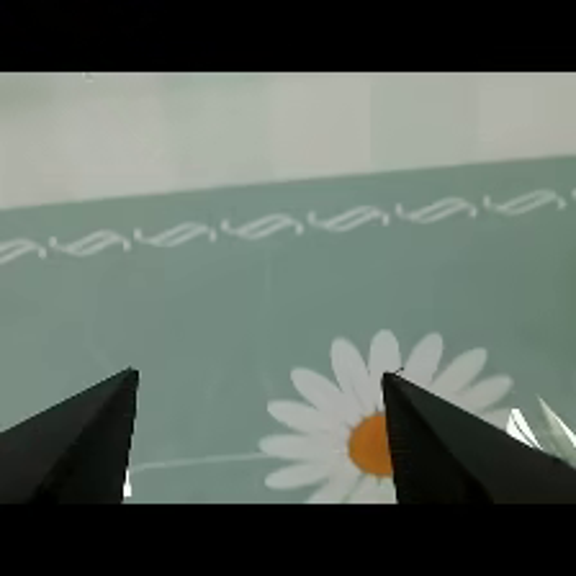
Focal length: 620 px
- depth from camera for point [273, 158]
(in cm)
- Approx. 24.7 cm
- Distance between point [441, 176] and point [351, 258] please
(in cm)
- Approx. 4.9 cm
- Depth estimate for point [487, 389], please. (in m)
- Approx. 0.286 m
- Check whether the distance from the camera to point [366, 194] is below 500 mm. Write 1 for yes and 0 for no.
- 1
